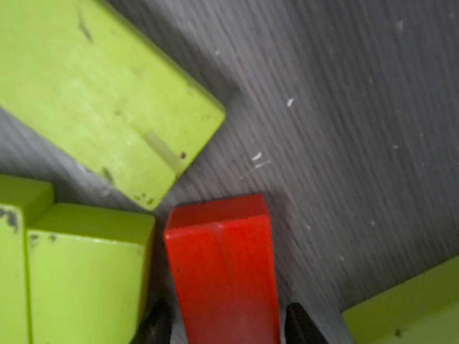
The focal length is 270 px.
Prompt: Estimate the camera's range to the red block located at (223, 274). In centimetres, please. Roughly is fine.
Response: 7 cm

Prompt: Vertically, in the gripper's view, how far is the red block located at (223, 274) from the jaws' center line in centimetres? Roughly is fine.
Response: up: 3 cm

